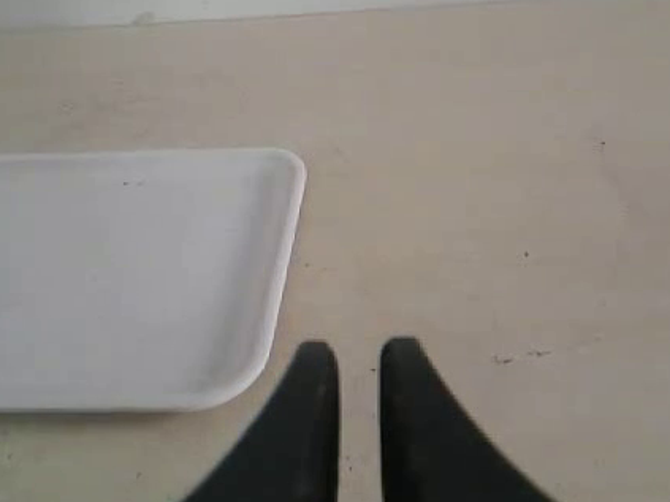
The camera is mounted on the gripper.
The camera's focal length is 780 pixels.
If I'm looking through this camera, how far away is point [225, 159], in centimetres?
about 47.8 cm
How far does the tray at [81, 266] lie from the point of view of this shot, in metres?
about 0.418 m
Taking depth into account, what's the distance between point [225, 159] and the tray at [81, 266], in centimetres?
about 11.0 cm
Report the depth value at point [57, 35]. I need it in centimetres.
about 65.7 cm
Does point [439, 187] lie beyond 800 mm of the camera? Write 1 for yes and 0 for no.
0
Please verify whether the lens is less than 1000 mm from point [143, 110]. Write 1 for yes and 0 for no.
1
